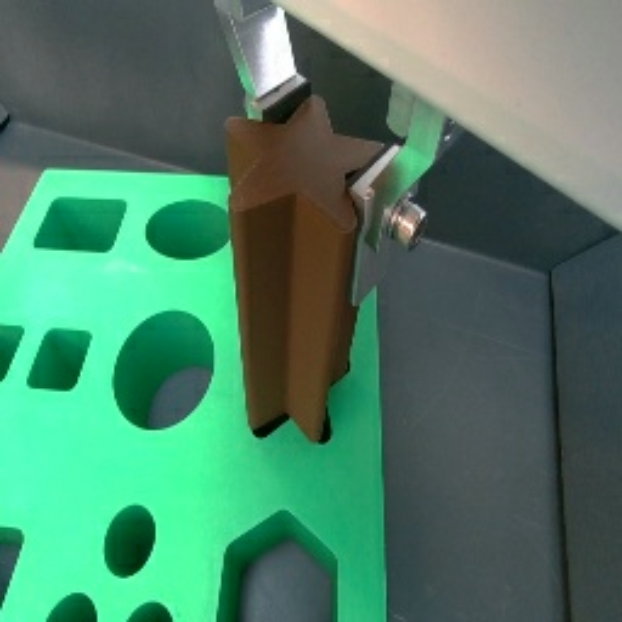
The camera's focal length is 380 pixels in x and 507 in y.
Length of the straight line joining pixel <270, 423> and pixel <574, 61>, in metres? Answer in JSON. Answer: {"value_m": 0.159}
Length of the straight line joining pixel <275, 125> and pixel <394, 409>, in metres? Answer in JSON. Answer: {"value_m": 0.154}
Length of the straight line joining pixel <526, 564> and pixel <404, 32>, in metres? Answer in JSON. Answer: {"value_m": 0.212}
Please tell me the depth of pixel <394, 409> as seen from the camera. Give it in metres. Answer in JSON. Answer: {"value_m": 0.237}
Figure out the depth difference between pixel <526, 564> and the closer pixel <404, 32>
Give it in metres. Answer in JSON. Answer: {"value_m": 0.124}
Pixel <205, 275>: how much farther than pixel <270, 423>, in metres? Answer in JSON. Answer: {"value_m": 0.031}
